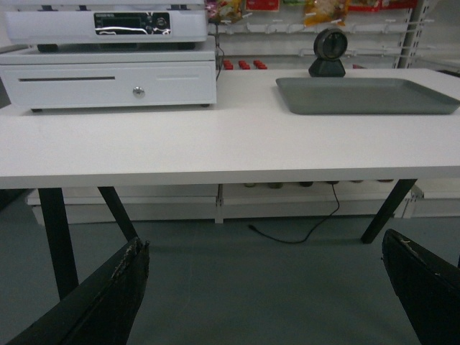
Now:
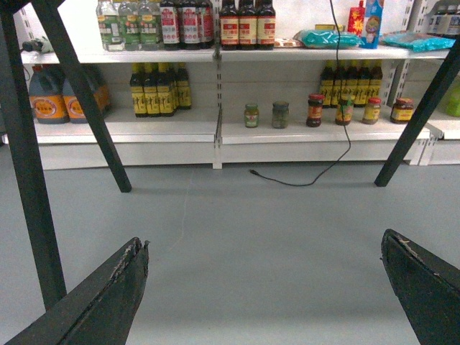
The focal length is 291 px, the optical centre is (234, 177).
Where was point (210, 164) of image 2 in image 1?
[213, 220]
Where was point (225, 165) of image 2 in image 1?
[226, 221]
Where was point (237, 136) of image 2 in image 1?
[237, 197]
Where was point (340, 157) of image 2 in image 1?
[332, 212]
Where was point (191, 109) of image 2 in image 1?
hidden
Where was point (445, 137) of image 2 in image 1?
[425, 197]
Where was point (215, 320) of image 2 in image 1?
out of view
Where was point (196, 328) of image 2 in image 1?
out of view
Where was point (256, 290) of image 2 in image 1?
out of view
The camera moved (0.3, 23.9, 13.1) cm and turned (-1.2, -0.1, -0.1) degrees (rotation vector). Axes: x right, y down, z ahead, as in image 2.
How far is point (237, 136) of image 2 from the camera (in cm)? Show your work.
Match in image 1: (237, 197)
Lens distortion: small
Without the rotation = (237, 197) rotated by (1.2, 0.1, 0.1) degrees = (237, 191)
Shift in y = 191 − 136 = 55 px
Pixels from centre = 191 − 177 = 14 px
Depth = (focal length × move down − pixels from centre × move ahead) ÷ shift = (291 × 23.9 − 14 × 13.1) ÷ 55 = (6954.9 − 183.4) ÷ 55 = 6771.5 ÷ 55 = 123.1 cm
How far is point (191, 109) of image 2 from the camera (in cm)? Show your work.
Match in image 1: hidden, so can't triangulate
Depth ≈ 152.0 cm
